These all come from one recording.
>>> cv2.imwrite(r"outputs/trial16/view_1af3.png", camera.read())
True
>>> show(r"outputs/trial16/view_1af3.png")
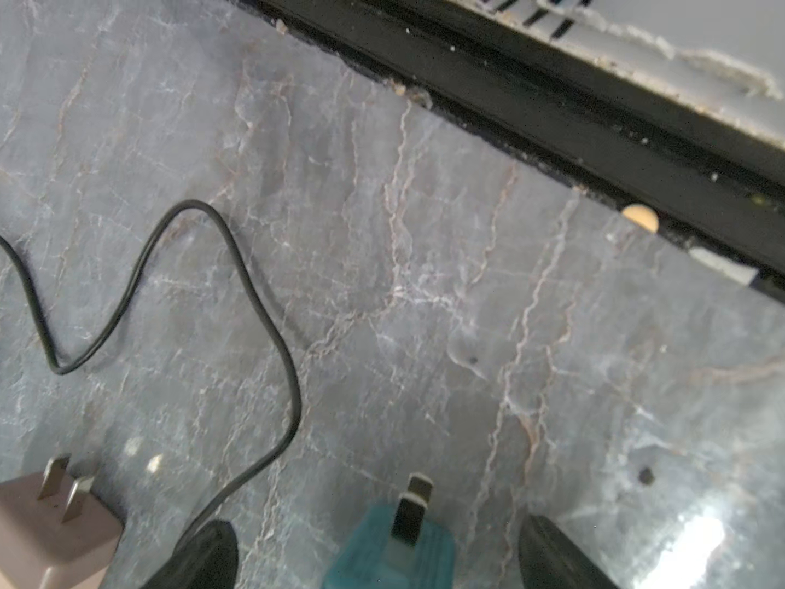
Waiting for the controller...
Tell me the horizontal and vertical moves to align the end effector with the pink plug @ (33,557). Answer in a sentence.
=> Translate 10.5 cm left and 2.3 cm down.
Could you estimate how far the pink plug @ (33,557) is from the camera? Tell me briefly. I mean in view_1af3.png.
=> 11.3 cm from the camera.
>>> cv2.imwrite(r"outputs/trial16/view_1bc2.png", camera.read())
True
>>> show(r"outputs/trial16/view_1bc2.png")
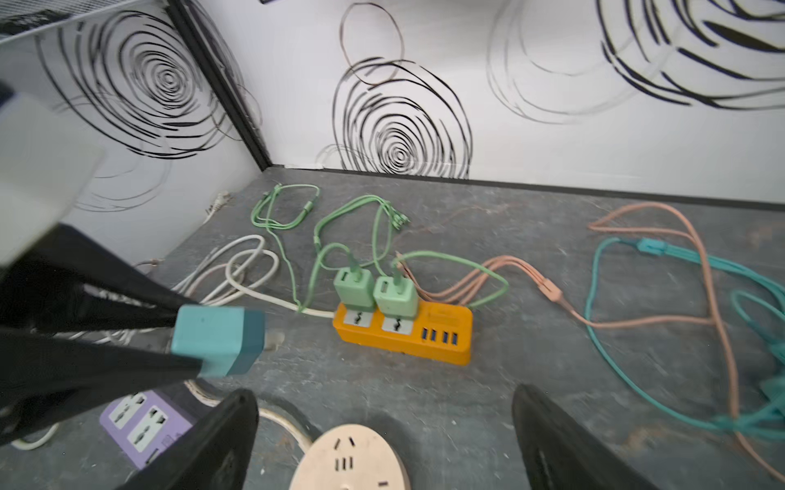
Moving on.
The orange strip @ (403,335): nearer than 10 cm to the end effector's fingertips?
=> no
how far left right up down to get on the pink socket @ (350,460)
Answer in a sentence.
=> You'd go 2.6 cm left and 17.4 cm down.
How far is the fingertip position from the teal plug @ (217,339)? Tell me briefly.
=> 10.2 cm from the fingertips.
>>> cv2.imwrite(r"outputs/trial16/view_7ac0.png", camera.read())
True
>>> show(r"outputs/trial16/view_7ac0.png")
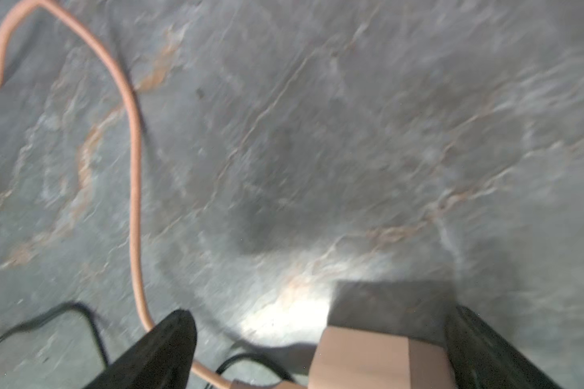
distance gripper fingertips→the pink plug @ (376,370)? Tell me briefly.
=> 2.4 cm, roughly.
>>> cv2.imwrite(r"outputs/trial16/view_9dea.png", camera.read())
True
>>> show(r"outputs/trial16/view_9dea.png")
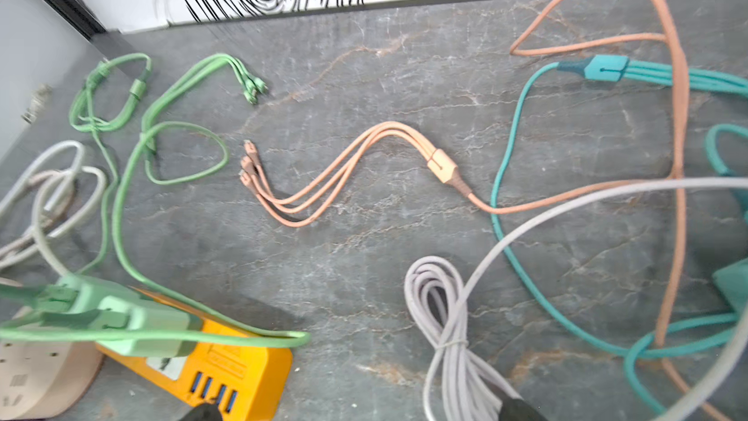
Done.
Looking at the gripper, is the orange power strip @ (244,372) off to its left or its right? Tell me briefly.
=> Left, I think.
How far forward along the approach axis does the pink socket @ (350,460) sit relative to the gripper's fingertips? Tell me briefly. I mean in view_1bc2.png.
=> Roughly 7.0 cm.
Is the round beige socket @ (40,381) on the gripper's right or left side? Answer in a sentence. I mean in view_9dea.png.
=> I'd say left.
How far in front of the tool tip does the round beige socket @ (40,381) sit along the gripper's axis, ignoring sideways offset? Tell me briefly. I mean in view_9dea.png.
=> About 11.0 cm.
